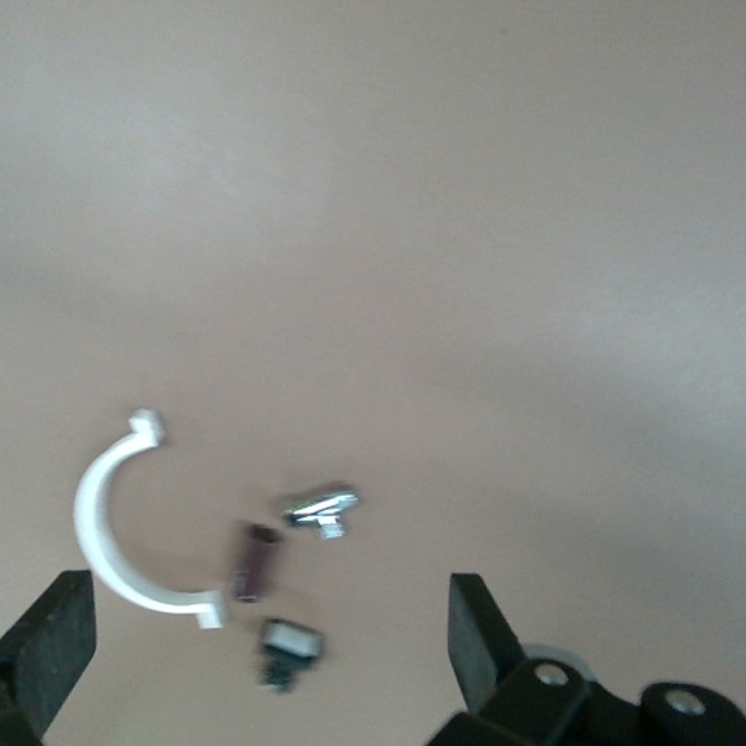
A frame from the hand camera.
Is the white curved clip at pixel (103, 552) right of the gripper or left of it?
Left
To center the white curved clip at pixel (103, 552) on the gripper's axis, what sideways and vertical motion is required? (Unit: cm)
Left 17.3 centimeters, then down 12.3 centimeters
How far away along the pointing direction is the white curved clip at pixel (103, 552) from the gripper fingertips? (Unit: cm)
35.9 centimeters
